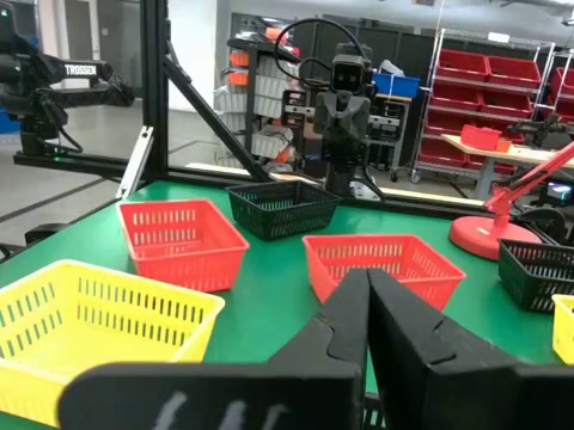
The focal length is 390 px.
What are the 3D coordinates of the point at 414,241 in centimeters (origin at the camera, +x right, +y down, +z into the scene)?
(15.7, 3.3, 46.2)

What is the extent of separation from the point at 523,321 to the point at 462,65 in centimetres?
380.5

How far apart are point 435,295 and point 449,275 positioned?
0.033m

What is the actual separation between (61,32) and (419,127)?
11.339 feet

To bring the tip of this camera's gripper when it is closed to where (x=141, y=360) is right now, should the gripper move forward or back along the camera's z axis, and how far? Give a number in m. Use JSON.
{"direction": "forward", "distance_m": 0.209}

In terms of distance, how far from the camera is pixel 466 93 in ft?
11.899

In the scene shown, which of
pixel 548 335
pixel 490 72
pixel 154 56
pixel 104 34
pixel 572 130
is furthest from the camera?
pixel 104 34

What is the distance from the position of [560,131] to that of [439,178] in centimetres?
146.4

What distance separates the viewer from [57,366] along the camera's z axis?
1.006 feet

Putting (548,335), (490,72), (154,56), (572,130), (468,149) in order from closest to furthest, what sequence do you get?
(548,335)
(154,56)
(468,149)
(572,130)
(490,72)

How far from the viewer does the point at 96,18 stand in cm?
400.3

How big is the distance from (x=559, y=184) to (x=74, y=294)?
3753 millimetres

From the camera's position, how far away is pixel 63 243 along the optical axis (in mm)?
489

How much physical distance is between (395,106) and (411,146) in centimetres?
53.9

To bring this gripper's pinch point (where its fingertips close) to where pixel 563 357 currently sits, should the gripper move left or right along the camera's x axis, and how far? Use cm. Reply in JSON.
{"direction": "right", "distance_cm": 24.2}

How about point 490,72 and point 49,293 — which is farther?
point 490,72

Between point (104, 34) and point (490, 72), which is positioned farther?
point (104, 34)

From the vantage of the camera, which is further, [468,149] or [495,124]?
[495,124]

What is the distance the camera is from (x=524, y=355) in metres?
0.352

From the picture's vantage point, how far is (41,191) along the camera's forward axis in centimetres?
293.1

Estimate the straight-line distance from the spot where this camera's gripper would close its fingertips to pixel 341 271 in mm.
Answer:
355

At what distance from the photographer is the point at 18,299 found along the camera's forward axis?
0.307 meters

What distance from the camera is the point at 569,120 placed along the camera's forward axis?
3468 mm

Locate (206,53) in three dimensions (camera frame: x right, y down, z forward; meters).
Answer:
(-0.720, -1.473, 3.600)

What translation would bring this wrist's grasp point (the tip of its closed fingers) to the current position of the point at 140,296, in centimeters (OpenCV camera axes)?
(-14.0, 4.8, 22.0)

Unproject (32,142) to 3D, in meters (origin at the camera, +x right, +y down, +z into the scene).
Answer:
(-0.476, -0.137, 0.777)

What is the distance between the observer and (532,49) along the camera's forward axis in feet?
11.629
